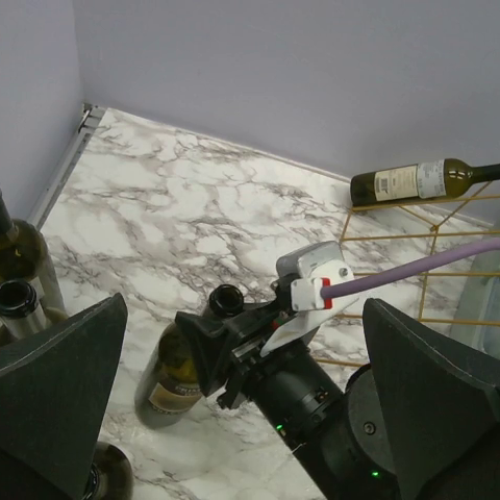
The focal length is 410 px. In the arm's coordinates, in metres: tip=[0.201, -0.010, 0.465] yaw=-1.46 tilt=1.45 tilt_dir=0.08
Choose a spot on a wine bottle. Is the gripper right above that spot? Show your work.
Wine bottle: pixel (5, 249)
Going straight down, the gripper lands at: (153, 456)
Error right in the image ≈ -0.174 m
Error up in the image ≈ 0.147 m
Image right, in the arm's axes = (cos(yaw), sin(yaw)) = (cos(-1.46), sin(-1.46)) = (0.111, -0.994)
Image up, in the arm's axes = (-sin(yaw), cos(yaw)) = (0.994, 0.111)
Move = error right × image right + error up × image up = -0.174 × (0.111, -0.994) + 0.147 × (0.994, 0.111) = (0.127, 0.189) m
New position = tip + move = (0.201, -0.010) + (0.127, 0.189) = (0.328, 0.179) m
Length of the move = √(0.127² + 0.189²) = 0.228 m
Lined up (within 0.02 m)? 0.228 ≥ 0.02, so no
